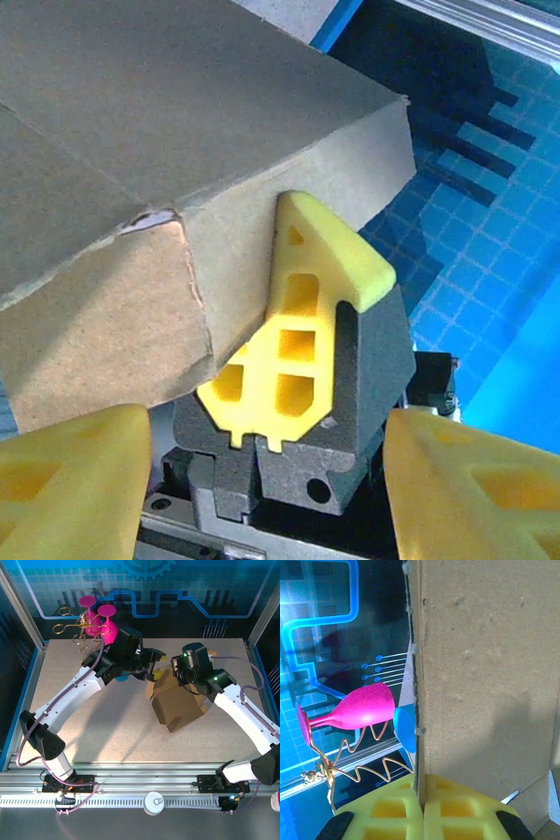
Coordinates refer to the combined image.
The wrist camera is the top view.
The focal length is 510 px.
the box located at 105,132 from gripper fingertips = 3 inches.
